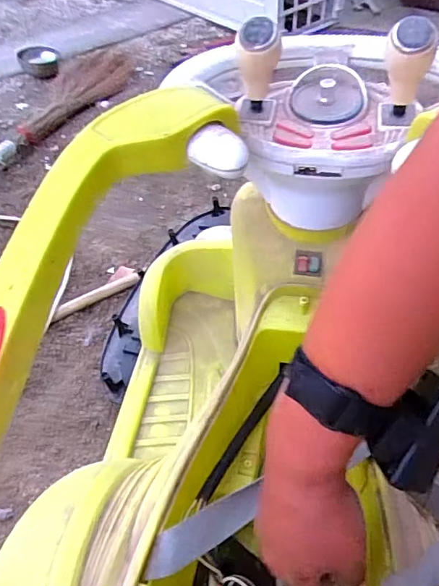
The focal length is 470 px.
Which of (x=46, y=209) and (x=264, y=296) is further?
(x=264, y=296)

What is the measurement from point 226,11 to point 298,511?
1.575 m

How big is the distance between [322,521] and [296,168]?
25.0 cm

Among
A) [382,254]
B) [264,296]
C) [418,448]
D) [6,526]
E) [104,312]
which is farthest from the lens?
[104,312]

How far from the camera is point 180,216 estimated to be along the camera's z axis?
96.4cm

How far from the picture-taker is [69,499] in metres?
0.395

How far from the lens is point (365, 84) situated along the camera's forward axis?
0.408m

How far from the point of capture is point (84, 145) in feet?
1.116

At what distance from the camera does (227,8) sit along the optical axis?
1.479 metres

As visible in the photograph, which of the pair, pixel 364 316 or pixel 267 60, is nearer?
pixel 364 316

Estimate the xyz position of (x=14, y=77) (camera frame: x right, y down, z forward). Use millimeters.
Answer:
(-600, -631, 1378)

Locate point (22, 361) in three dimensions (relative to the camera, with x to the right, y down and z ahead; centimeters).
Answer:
(-11.9, 4.1, 28.3)

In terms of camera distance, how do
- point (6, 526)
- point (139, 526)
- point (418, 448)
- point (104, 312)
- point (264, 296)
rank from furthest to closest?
point (104, 312), point (6, 526), point (264, 296), point (139, 526), point (418, 448)

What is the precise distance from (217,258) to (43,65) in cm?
105.6

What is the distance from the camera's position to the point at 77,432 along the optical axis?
0.677 meters

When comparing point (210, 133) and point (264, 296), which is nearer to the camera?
point (210, 133)

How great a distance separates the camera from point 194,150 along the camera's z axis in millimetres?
335

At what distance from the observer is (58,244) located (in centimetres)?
31.7

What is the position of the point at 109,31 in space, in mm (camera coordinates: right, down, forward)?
(-375, -891, 1607)

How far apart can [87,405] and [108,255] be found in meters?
0.321

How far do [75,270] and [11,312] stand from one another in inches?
24.35

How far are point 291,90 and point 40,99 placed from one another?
1152 millimetres

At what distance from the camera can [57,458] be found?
25.63 inches
